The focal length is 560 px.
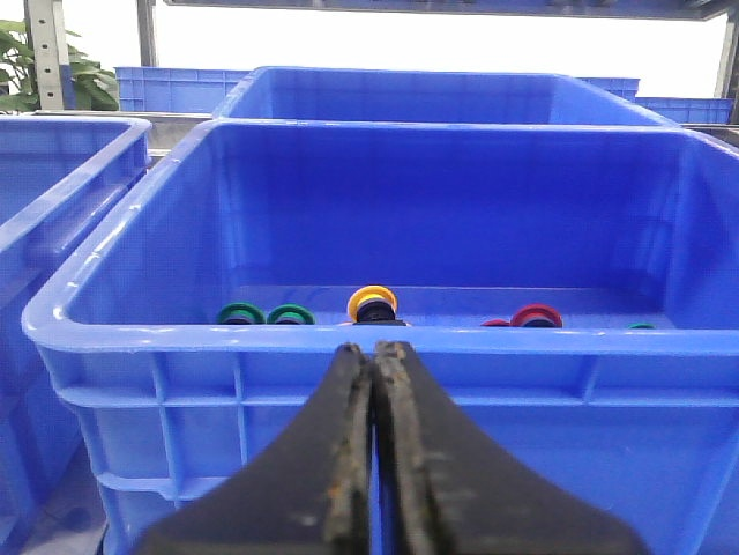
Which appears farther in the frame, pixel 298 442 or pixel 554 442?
pixel 554 442

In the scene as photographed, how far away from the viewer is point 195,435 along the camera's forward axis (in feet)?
0.736

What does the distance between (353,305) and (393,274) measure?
0.120 metres

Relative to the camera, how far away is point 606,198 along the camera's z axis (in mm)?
516

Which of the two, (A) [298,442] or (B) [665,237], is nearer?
(A) [298,442]

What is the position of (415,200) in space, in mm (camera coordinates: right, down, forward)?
(40, -46, 510)

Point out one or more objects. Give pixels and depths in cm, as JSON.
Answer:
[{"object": "blue crate", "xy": [485, 342], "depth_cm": 20.7}]

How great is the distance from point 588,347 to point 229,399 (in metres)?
0.134

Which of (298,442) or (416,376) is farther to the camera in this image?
(416,376)

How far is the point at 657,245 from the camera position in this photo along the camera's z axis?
52.7cm

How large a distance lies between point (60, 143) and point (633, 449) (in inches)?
18.60

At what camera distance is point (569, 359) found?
21.2 cm

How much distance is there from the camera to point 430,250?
0.533 m

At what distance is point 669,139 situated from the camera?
0.490 m

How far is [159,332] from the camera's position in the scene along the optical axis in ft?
0.673

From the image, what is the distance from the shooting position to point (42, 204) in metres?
0.310

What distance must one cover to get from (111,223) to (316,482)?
0.256m

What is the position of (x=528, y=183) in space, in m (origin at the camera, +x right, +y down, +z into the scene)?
(0.141, -0.061, 0.507)
